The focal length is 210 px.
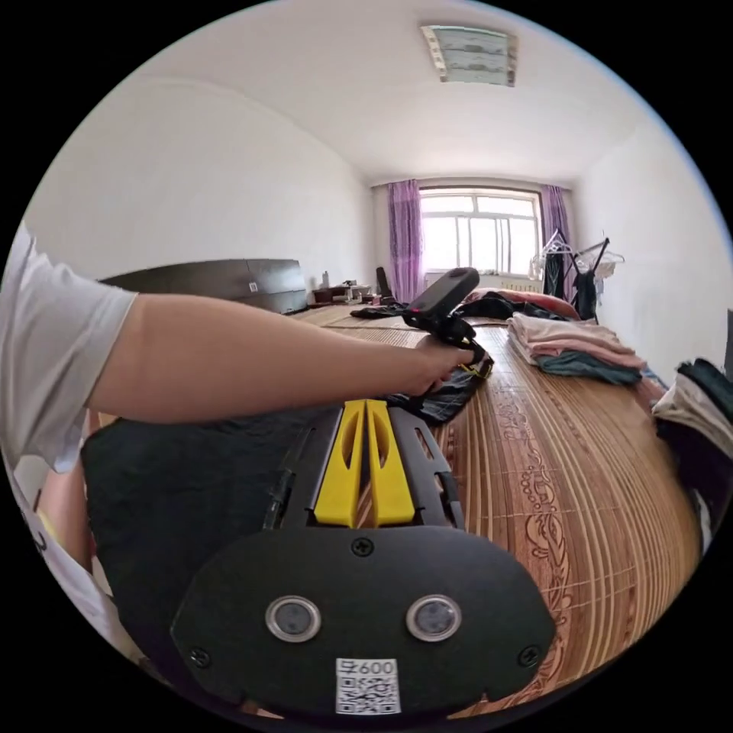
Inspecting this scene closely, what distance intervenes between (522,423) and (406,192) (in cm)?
522.2

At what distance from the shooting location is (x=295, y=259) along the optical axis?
2405 millimetres

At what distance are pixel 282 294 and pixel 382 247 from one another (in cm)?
318.2

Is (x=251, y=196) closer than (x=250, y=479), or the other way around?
(x=250, y=479)

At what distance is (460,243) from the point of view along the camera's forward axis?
3847mm

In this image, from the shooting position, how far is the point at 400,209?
3.797m

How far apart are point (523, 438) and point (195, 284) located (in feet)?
6.909

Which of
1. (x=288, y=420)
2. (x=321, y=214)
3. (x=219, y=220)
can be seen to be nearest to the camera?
(x=288, y=420)

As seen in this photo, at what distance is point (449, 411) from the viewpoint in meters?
0.387

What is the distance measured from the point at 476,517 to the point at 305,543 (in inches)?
9.51

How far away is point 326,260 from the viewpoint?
2960 mm

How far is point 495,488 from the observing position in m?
0.221

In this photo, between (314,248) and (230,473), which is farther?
(314,248)

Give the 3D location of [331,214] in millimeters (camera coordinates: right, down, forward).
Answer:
(-501, -2571, 2892)

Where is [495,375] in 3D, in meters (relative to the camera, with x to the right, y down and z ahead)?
(0.340, 0.001, 0.489)

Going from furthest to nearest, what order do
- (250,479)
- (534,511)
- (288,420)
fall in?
1. (288,420)
2. (250,479)
3. (534,511)

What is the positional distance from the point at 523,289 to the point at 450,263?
1.672 metres

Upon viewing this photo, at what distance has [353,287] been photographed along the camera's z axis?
8.877 ft

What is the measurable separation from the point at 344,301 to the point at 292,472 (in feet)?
8.843

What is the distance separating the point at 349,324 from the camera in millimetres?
1271

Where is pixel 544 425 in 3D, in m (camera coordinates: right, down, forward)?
(0.321, 0.090, 0.293)

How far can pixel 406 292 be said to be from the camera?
4.391 metres

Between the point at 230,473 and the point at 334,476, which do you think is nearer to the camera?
the point at 334,476
